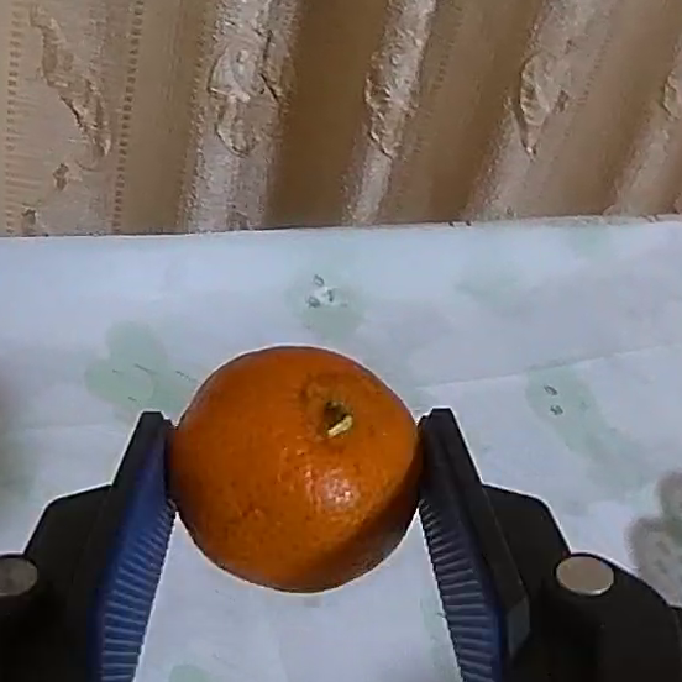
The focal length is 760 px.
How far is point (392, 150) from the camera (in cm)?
64.0
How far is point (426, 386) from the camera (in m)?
0.390
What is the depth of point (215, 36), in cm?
52.8
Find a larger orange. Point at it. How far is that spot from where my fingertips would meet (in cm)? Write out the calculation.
Where the fingertips would meet: at (295, 435), depth ≈ 13.1 cm
Larger orange: at (293, 456), depth ≈ 10.1 cm
Ahead = object depth - fingertip depth = 10.1 - 13.1 = -3.0 cm
Right of the fingertips ≈ 0.0 cm
Down from the fingertips ≈ -0.5 cm
Total distance = √(ahead² + right² + down²) = √((-3.0)² + 0.0² + (-0.5)²) = 3.0 cm
